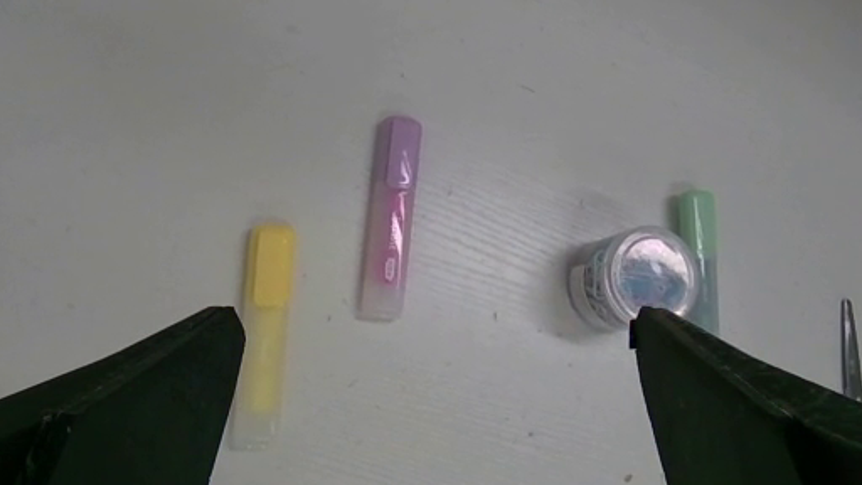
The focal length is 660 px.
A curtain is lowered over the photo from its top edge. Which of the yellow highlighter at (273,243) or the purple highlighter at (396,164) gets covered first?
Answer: the purple highlighter
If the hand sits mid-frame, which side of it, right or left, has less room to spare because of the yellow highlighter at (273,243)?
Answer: left
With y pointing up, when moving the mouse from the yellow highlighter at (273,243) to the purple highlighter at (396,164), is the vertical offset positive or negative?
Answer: positive
